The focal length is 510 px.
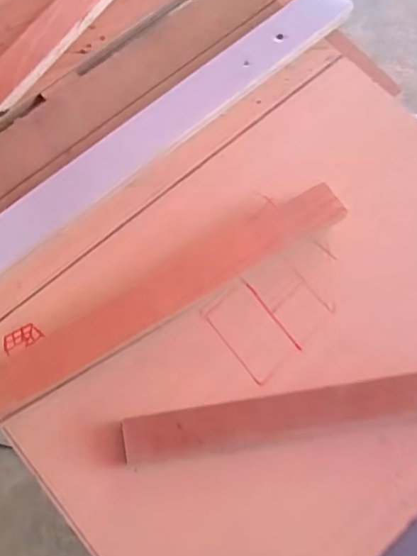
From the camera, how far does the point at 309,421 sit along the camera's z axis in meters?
0.485

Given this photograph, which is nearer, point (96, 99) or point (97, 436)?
point (97, 436)

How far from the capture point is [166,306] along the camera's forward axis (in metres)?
0.496

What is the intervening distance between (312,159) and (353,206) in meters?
0.075

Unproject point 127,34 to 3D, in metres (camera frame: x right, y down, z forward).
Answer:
(-0.105, -0.307, 0.649)

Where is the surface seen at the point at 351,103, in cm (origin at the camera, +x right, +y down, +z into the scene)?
(16.5, -20.3, 62.5)

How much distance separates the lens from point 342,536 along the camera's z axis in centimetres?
46.6

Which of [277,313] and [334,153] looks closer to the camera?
[277,313]

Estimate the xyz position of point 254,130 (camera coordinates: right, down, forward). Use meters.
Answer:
(0.051, -0.170, 0.605)

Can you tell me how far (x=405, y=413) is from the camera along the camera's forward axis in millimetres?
497

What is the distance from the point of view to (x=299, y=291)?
1.785 ft

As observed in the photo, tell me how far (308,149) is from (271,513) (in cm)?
39.1

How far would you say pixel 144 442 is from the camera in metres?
0.453

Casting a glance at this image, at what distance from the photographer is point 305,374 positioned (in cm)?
51.0

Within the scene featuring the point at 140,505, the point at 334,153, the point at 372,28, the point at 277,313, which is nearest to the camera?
the point at 140,505

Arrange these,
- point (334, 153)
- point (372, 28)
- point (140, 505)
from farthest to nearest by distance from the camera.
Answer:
1. point (372, 28)
2. point (334, 153)
3. point (140, 505)

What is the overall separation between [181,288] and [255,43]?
0.322 meters

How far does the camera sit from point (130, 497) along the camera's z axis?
459mm

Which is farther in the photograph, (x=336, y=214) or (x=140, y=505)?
(x=336, y=214)

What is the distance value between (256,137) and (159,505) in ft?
1.344

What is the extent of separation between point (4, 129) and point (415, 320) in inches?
19.67

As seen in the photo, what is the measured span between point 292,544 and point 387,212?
0.349 m

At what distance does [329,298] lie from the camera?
54.2 centimetres
